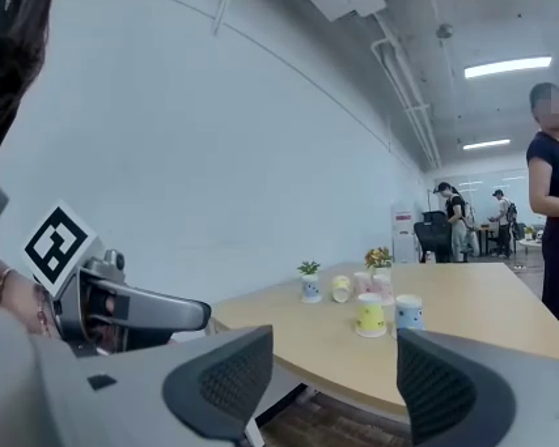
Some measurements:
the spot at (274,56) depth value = 1.14 m.
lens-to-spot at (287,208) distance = 1.12 m.
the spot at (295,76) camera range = 1.27 m.
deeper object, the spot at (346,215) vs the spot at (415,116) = The spot at (415,116).
